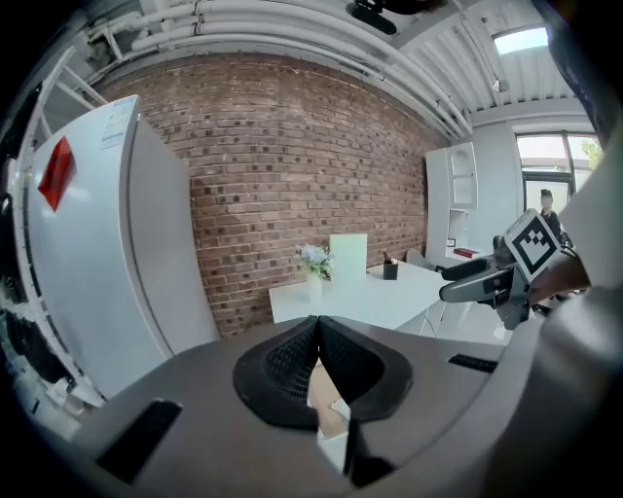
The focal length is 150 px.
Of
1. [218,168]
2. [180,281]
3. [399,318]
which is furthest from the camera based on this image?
[218,168]

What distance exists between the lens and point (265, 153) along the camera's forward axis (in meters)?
0.767

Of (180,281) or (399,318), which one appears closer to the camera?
(180,281)

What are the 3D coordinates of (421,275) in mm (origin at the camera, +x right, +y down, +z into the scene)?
(831, 221, 966)

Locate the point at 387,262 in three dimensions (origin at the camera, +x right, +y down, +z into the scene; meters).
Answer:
(0.519, 0.106, 0.957)

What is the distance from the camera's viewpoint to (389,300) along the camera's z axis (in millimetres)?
725

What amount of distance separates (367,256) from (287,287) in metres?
0.709

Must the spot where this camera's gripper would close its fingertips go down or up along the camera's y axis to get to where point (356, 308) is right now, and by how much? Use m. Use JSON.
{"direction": "down", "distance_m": 0.256}

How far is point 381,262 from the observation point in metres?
1.287

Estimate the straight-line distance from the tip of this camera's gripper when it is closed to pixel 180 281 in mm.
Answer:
630

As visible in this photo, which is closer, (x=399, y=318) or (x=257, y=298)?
(x=399, y=318)

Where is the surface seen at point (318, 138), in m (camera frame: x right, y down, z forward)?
(0.038, -0.739, 0.869)

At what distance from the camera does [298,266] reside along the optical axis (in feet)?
3.217

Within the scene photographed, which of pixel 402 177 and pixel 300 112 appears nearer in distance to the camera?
pixel 300 112

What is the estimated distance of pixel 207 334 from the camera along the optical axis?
23.35 inches

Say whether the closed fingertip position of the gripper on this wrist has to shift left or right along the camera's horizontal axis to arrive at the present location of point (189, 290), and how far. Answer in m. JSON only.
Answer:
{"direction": "left", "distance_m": 0.545}

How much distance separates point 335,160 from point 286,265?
796 millimetres

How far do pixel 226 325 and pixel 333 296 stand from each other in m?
0.751

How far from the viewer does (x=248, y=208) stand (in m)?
0.797

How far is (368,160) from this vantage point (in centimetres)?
104.8

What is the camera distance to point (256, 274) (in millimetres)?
879

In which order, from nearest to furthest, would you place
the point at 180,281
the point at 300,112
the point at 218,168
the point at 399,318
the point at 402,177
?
the point at 180,281, the point at 399,318, the point at 218,168, the point at 300,112, the point at 402,177

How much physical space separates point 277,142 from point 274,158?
10.8 centimetres

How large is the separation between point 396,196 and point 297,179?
953 millimetres

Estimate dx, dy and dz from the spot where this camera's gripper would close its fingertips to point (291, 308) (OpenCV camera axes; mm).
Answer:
(-117, 260, 597)

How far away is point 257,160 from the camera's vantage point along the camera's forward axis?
76.0 cm

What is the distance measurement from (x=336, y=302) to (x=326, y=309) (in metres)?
0.084
